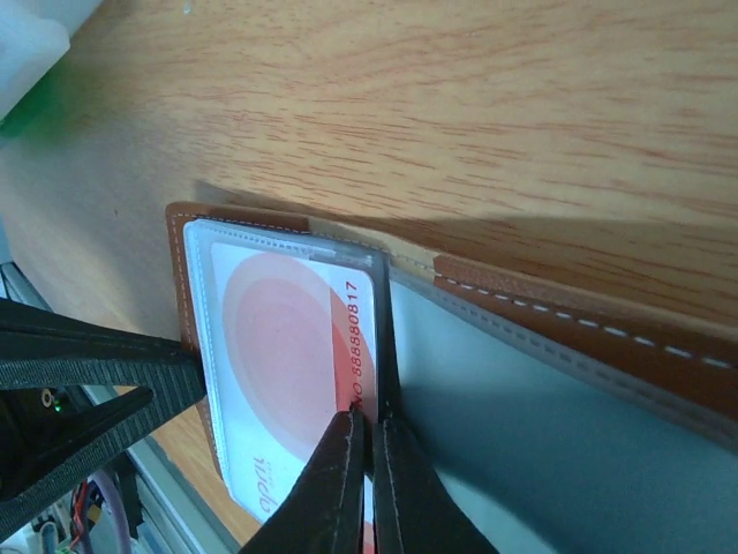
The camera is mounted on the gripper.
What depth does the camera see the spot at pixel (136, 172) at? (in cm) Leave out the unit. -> 17
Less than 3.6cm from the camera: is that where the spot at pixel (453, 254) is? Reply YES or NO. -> NO
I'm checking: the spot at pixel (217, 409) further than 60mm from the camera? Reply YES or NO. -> YES
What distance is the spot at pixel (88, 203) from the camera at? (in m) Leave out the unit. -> 0.23
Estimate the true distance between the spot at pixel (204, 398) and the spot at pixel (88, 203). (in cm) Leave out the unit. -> 14
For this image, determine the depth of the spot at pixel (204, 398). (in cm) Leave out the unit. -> 15
